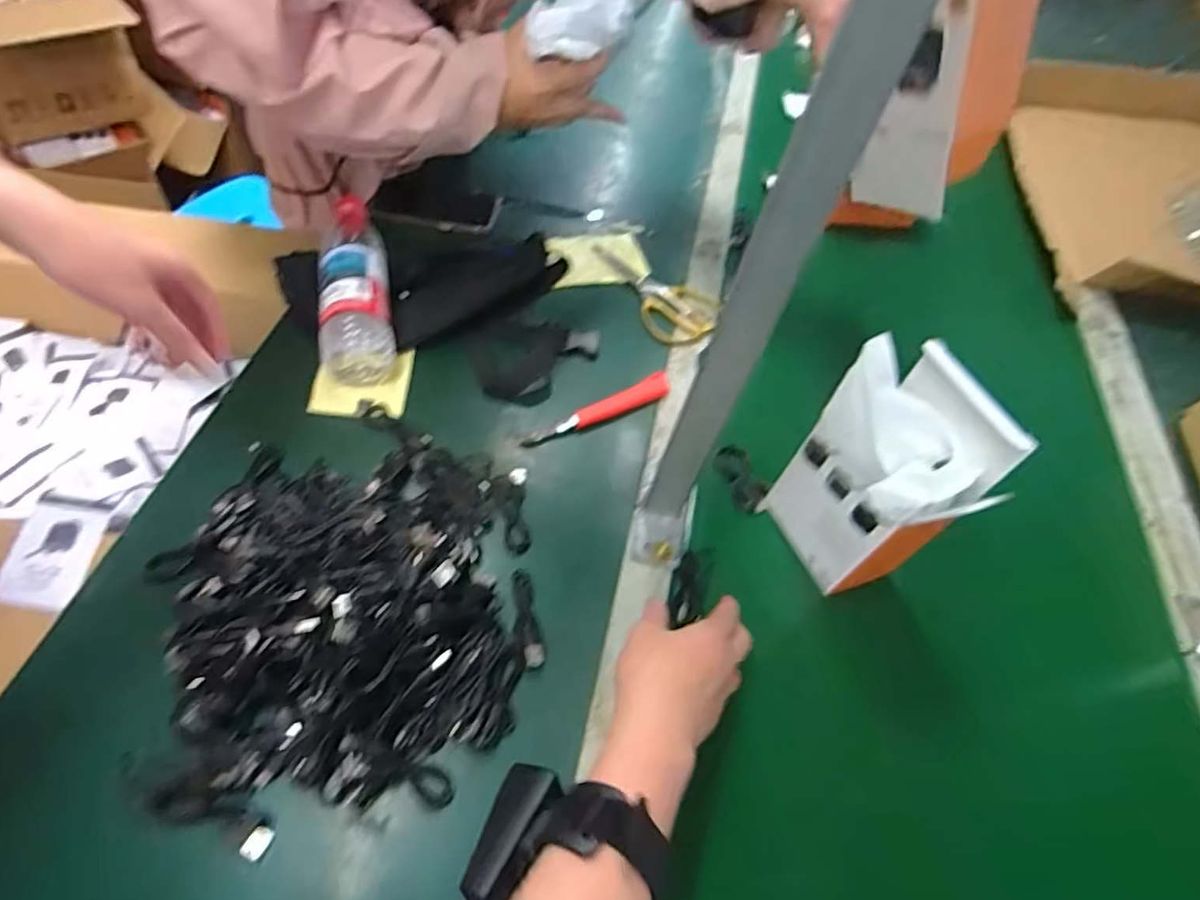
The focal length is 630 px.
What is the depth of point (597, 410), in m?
0.581
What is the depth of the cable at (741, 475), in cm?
57.0
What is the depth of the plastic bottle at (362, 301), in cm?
62.9
